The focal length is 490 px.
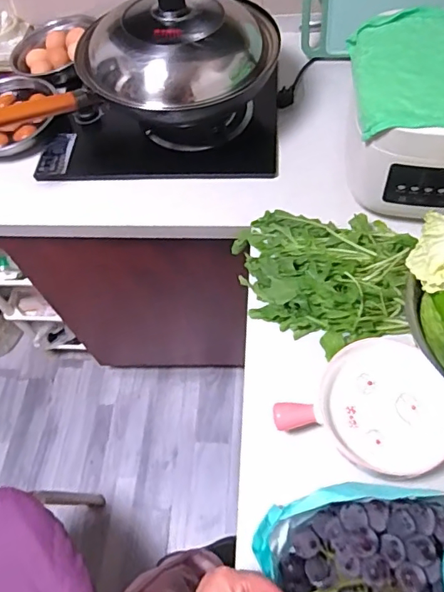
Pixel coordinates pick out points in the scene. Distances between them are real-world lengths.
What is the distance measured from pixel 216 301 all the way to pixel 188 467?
0.536 metres

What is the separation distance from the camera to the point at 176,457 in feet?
4.498

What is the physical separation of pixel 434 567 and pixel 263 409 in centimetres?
24.0

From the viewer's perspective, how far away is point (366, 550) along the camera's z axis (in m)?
0.476

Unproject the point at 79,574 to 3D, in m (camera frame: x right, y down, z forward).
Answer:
(-0.227, 0.435, 0.861)

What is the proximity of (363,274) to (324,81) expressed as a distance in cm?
41.6

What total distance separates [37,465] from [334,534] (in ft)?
3.489

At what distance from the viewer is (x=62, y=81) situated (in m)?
0.923

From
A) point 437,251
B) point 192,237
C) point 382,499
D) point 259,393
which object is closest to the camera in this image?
point 382,499

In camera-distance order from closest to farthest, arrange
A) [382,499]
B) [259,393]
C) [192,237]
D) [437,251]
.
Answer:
1. [382,499]
2. [437,251]
3. [259,393]
4. [192,237]

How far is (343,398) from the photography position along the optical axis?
0.627m

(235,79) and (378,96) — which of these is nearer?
(378,96)

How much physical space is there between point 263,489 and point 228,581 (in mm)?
134

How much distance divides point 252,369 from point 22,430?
3.210ft

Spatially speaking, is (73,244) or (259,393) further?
(73,244)

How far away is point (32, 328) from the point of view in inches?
53.10

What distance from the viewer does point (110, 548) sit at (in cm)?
129.0

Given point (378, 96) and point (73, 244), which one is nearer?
point (378, 96)

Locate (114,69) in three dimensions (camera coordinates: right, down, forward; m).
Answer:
(-0.168, -0.357, 0.734)

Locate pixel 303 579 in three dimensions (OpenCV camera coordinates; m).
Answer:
(0.079, 0.270, 0.527)

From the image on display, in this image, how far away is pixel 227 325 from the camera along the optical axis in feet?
3.815

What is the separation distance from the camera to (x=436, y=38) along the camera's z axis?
2.088 ft

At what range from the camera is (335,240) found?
71.4 centimetres
